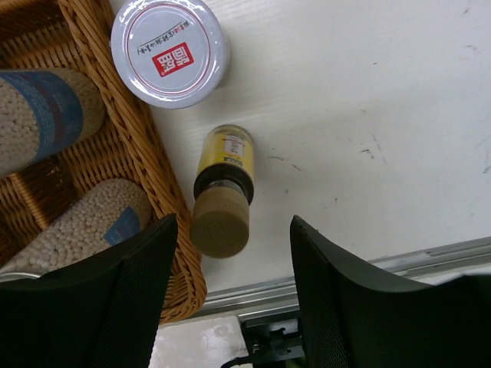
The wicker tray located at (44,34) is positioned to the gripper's left.
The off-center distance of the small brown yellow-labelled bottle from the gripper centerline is 5 mm left.
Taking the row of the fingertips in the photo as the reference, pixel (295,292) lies below it.
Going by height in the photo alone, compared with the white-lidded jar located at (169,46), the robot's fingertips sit lower.
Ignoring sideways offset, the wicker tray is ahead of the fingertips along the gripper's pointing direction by 160 mm.
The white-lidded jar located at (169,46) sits 98 mm from the gripper's fingertips.
